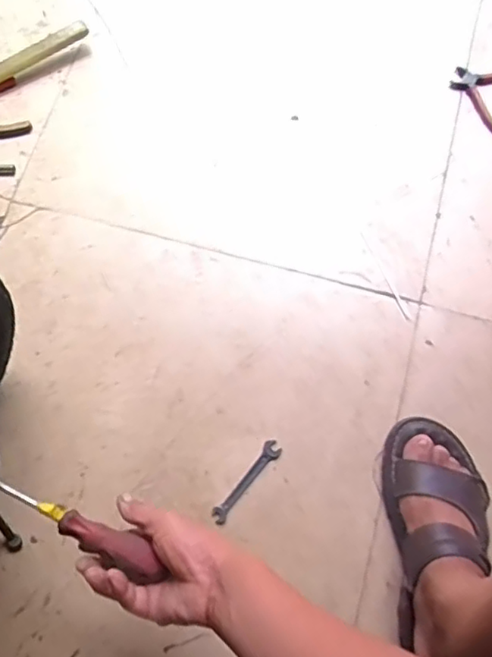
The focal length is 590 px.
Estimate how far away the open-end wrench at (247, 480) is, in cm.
73.7
